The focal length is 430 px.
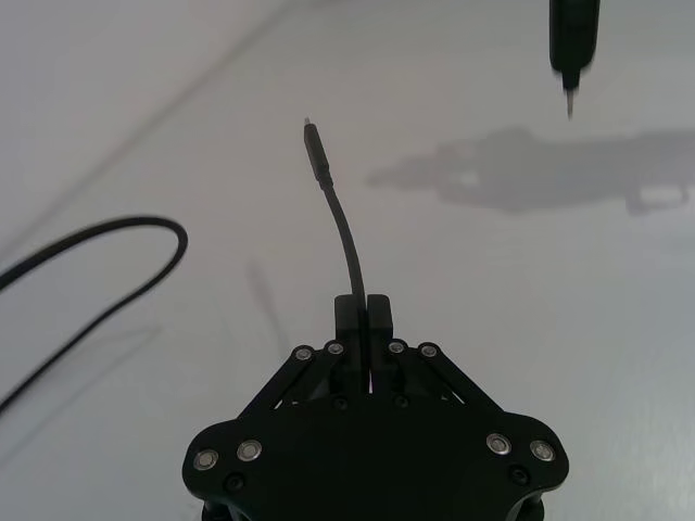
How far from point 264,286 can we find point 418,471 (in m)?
0.20

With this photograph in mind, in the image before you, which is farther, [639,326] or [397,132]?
[397,132]

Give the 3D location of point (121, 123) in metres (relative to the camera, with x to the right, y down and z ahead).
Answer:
(-0.231, -0.142, 0.433)

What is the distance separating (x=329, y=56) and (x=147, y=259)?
0.33 meters

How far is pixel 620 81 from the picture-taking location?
1.156ft

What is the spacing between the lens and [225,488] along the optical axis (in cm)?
9.2

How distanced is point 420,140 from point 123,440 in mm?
291

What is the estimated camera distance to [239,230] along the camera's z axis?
1.039 ft

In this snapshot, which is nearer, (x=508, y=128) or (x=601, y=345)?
(x=601, y=345)

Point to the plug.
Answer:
(314, 151)

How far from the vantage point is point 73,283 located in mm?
307

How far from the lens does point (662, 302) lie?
21.7 centimetres

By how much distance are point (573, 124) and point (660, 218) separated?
10.9 cm

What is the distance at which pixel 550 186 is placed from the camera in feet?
0.94

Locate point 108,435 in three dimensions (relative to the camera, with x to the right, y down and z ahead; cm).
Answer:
(-12.6, 9.2, 22.4)

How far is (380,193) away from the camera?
314mm

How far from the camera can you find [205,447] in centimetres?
10.1

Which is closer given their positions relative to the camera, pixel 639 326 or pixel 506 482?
pixel 506 482
